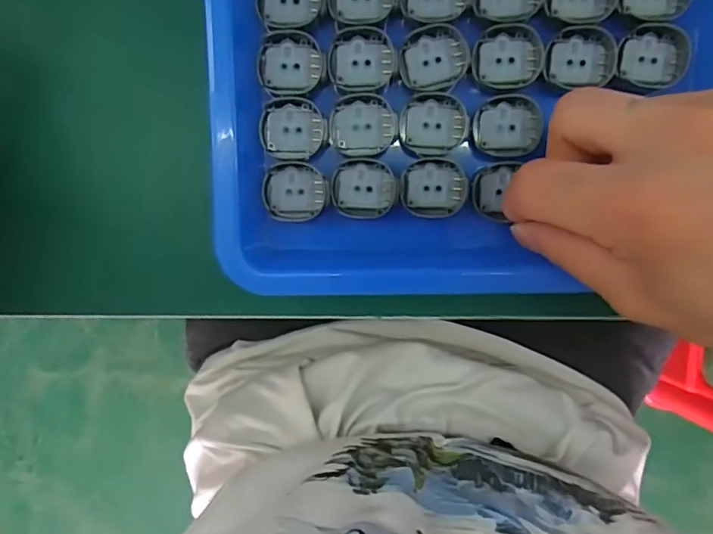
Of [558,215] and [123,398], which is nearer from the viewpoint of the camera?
[558,215]

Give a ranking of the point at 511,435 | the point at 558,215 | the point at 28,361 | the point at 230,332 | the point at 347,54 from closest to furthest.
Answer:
the point at 558,215 < the point at 347,54 < the point at 511,435 < the point at 230,332 < the point at 28,361

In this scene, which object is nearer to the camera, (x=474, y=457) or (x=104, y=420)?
(x=474, y=457)

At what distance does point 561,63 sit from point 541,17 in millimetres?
21

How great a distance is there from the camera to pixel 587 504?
278 millimetres

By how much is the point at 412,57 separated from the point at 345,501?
0.205m

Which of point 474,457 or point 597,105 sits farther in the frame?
point 474,457

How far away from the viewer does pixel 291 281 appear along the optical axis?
8.79 inches

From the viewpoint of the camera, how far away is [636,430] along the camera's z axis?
1.221 feet

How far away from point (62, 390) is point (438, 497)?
3.007 ft

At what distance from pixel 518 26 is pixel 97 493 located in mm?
1090

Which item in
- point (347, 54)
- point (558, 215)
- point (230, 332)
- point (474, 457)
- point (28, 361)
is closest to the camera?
point (558, 215)

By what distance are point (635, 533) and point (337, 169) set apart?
236 mm

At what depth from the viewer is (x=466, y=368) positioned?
0.345 meters

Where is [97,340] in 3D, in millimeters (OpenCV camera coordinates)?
(-468, 133, 942)

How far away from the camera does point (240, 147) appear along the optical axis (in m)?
0.214

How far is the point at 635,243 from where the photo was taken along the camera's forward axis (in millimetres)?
152

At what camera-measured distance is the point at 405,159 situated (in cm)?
22.4

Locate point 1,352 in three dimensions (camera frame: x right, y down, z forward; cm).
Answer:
(-64.7, 15.5, 95.0)

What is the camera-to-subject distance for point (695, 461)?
3.221ft

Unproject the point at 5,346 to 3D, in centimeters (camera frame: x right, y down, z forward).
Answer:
(-63.8, 14.5, 94.9)

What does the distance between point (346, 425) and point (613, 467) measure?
6.96 inches

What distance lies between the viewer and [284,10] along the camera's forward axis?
0.711ft
